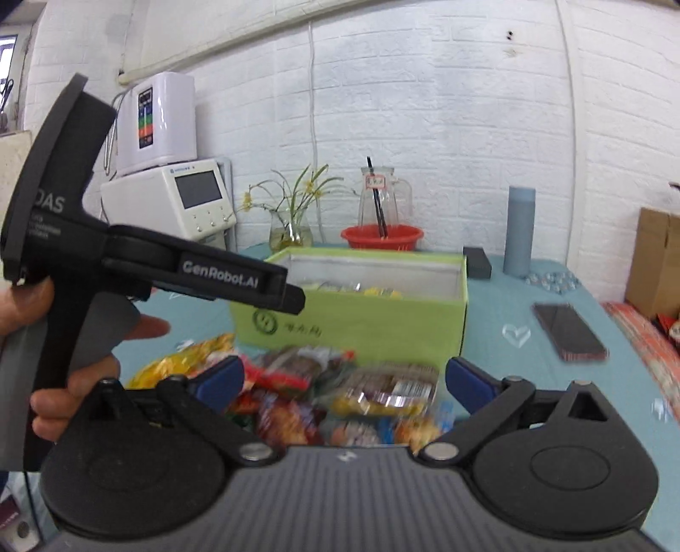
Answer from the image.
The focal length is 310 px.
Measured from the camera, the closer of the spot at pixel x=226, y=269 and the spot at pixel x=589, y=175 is the spot at pixel x=226, y=269.
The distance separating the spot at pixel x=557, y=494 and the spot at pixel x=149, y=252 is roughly 6 inches.
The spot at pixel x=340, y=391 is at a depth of 10 inches.
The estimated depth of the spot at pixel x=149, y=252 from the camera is 4 inches.
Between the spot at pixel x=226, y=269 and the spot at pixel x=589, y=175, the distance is 32 inches.
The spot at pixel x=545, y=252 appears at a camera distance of 27 inches.
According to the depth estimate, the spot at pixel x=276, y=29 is 27 inches from the camera.
